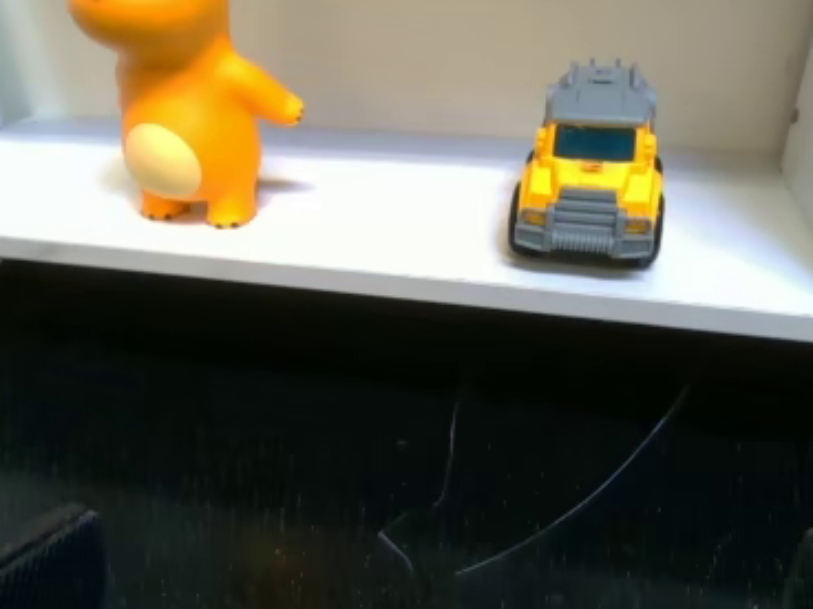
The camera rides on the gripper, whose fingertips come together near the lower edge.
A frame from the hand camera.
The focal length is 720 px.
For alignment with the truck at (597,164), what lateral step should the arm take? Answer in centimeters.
Right 6 centimeters
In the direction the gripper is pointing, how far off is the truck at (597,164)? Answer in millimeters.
Approx. 221 millimeters
